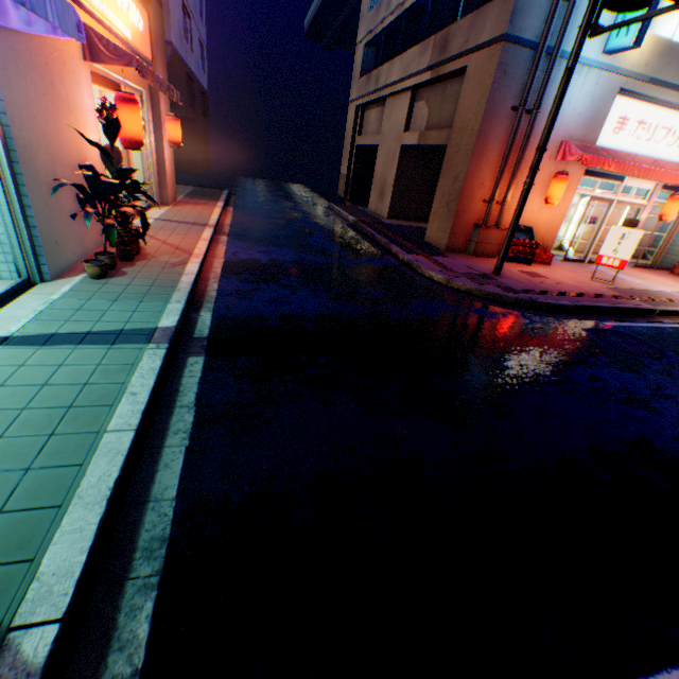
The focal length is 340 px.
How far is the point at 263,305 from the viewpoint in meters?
6.11

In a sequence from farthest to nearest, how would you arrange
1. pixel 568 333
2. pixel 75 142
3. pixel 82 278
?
pixel 568 333, pixel 75 142, pixel 82 278

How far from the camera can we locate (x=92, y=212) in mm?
5285

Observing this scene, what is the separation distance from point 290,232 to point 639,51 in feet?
38.6

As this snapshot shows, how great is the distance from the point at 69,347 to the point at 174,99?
9269mm

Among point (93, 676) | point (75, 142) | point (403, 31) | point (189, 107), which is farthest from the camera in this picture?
point (189, 107)

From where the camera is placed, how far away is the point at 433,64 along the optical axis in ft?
41.0

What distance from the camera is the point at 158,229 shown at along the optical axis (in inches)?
353

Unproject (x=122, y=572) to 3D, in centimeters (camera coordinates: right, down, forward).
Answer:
(-136, 145, 212)

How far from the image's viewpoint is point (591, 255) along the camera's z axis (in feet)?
49.7

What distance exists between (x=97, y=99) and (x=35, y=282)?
8.27 m

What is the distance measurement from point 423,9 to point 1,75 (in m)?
16.8

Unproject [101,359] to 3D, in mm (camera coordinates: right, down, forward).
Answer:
(-2591, 214, 3693)

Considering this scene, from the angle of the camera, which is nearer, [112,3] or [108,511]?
[108,511]

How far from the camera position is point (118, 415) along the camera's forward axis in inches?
118

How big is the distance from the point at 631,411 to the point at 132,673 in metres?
5.90

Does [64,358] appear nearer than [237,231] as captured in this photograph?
Yes

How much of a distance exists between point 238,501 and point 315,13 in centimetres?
8714

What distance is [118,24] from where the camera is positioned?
24.0ft

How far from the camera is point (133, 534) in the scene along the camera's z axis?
2328mm

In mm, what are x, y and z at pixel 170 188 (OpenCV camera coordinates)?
(-5985, -5347, 12008)

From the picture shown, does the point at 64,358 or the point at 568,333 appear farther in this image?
the point at 568,333

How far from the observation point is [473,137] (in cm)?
1023
